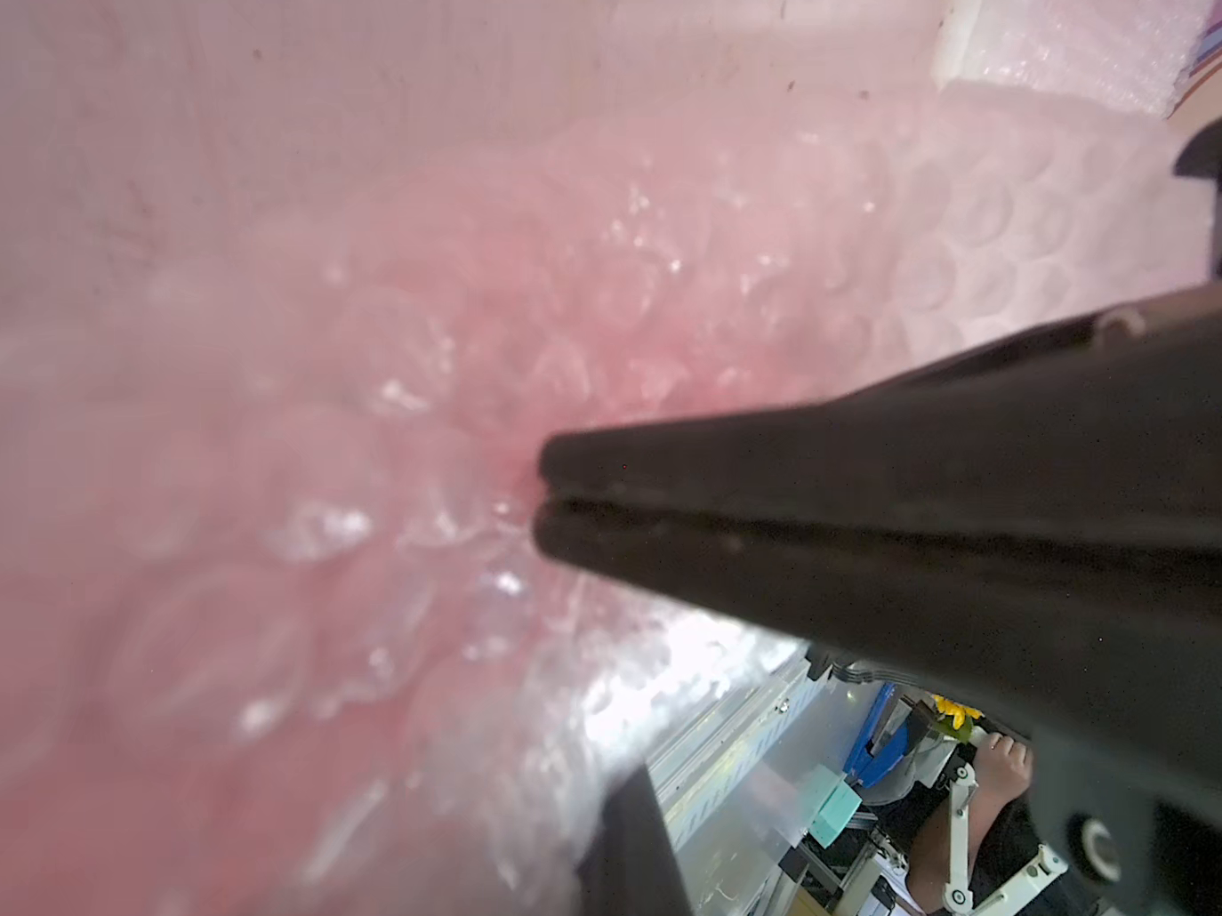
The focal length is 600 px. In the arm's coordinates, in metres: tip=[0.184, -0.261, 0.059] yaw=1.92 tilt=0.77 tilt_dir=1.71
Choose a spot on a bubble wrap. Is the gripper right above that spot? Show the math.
Bubble wrap: pixel (1069, 31)
Where the gripper would land: (448, 610)
Error right in the image ≈ 0.301 m
Error up in the image ≈ 0.084 m
Image right, in the arm's axes = (cos(yaw), sin(yaw)) = (cos(1.92), sin(1.92)) = (-0.342, 0.940)
Image up, in the arm's axes = (-sin(yaw), cos(yaw)) = (-0.940, -0.342)
Move = error right × image right + error up × image up = 0.301 × (-0.342, 0.940) + 0.084 × (-0.940, -0.342) = (-0.182, 0.254) m
Target = tip + move = (0.184, -0.261) + (-0.182, 0.254) = (0.002, -0.007) m
Distance to move = √((-0.182)² + 0.254²) = 0.312 m
Lined up (within 0.02 m)? 0.312 ≥ 0.02, so no
